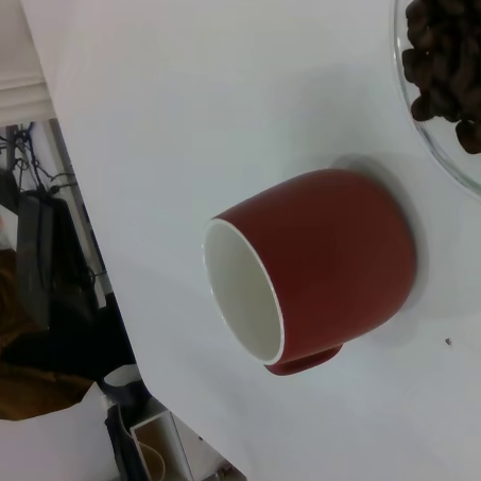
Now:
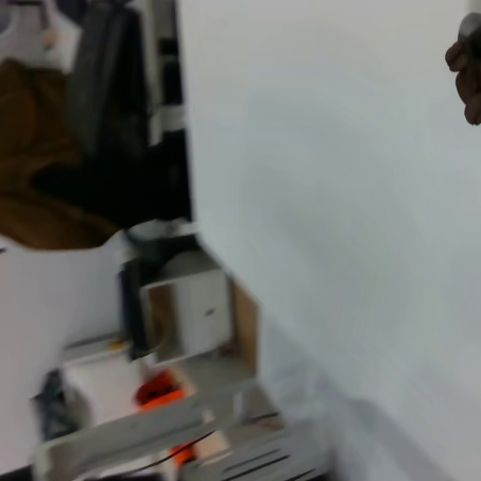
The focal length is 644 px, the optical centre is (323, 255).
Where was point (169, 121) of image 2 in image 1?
[108, 287]
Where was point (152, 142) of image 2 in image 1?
[100, 305]
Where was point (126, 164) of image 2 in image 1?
[81, 329]
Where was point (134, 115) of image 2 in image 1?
[78, 286]
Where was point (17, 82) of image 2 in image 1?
out of view
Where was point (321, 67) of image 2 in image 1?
[188, 259]
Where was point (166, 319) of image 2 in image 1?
[160, 454]
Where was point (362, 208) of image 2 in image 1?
[241, 359]
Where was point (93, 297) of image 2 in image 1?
[86, 450]
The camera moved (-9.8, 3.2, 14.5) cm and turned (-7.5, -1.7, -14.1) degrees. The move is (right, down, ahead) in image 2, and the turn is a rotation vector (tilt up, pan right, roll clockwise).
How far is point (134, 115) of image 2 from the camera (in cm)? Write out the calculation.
In image 1: (78, 286)
Lens distortion: small
With the camera's turn undone = (78, 286) rotated by (7.5, 1.7, 14.1) degrees = (108, 144)
Disparity in y = 144 - 115 = 29 px
Pixels from centre = 144 - 255 = -111 px
Depth = (focal length * move down - pixels from centre * move ahead) / disparity = (644 * 3.2 - (-111) * 14.5) / 29 = (2060.8 - (-1609.5)) / 29 = 3670.3 / 29 = 126.6 cm
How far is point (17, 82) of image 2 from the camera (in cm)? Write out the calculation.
In image 1: out of view, so can't triangulate
Depth: about 225.0 cm
